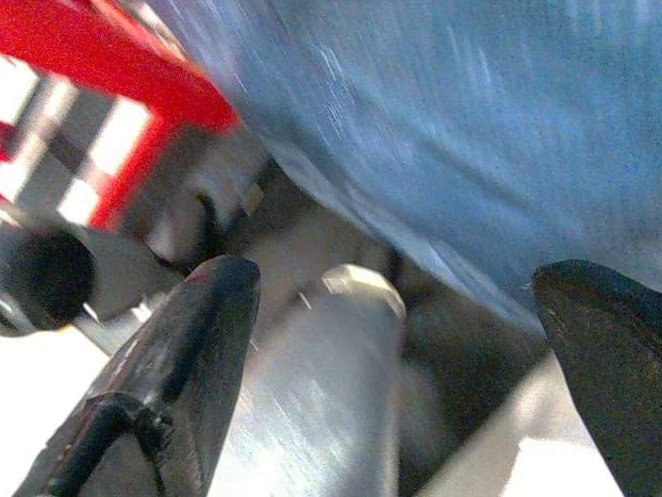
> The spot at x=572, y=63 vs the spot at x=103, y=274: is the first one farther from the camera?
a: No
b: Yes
a
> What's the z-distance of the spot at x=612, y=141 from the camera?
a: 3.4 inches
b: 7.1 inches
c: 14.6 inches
a
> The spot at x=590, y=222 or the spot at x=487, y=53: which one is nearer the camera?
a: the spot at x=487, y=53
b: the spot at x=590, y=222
a
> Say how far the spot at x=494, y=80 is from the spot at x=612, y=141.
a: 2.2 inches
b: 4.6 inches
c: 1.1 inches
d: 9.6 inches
c
